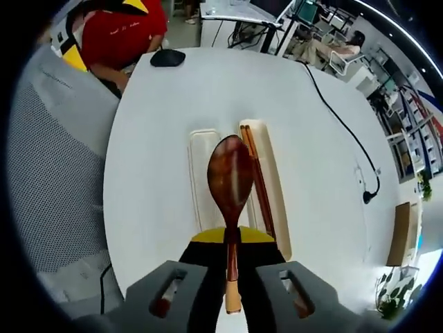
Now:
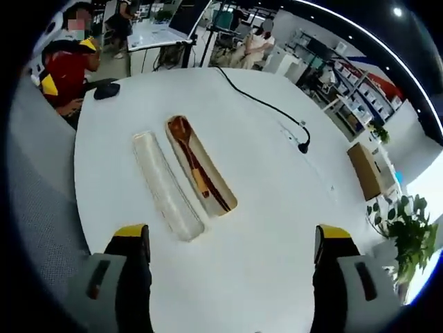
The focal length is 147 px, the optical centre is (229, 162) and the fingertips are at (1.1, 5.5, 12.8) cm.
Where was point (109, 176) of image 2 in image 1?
[150, 177]
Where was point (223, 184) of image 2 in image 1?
[283, 222]
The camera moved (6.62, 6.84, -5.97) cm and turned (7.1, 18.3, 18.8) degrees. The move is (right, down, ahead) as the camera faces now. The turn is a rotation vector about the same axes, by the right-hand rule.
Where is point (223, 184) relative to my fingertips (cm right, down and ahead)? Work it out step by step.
Match in image 1: (283, 222)
Lens distortion: too large to triangulate
Estimated depth ~ 26.1 cm
Right of the camera ~ -0.9 cm
Down from the camera ~ 4.0 cm
Offset = (right, down, depth) - fingertips = (-0.9, 4.0, 26.1) - (1.1, 5.5, 12.8) = (-2.0, -1.5, 13.3) cm
Would closing now pinch that exact spot? no
